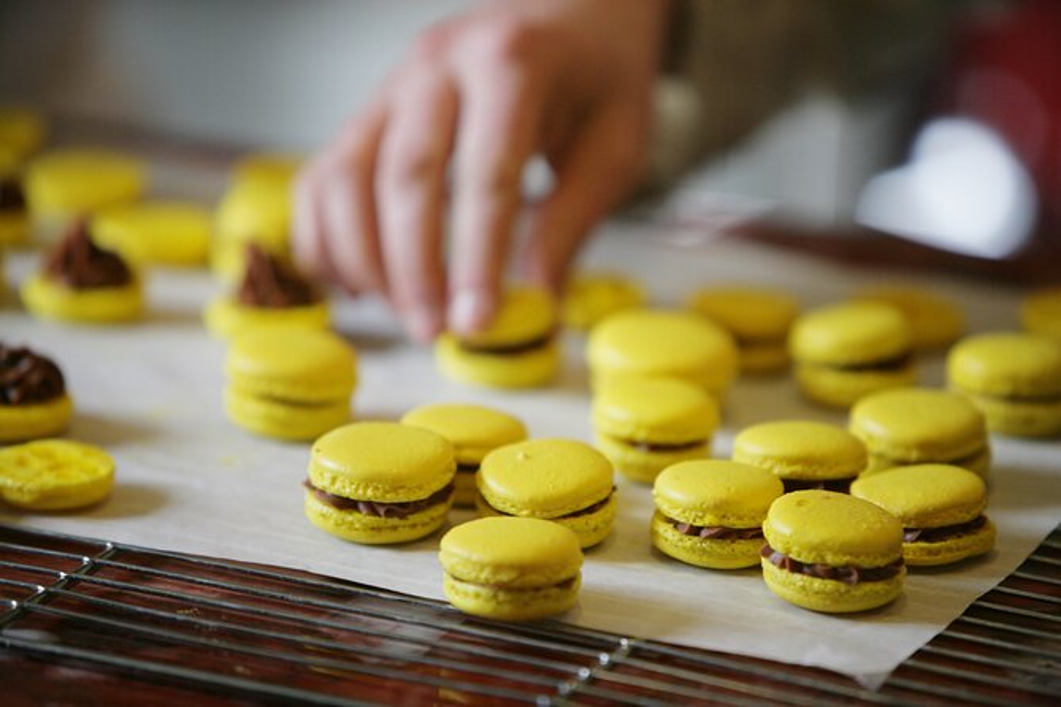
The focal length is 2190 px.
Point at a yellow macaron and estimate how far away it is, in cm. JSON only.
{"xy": [379, 482], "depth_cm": 66.9}
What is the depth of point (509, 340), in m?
0.824
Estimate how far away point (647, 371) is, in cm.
78.9
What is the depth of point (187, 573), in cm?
65.6
